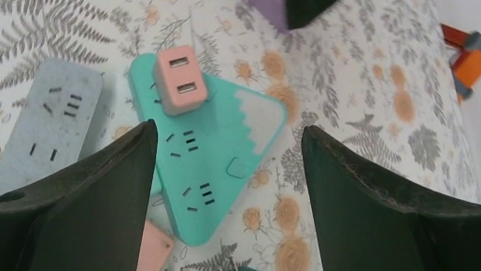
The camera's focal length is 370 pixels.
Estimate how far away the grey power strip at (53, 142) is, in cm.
23.1
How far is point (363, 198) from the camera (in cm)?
8.0
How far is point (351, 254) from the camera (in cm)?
8.8
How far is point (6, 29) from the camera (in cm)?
27.2
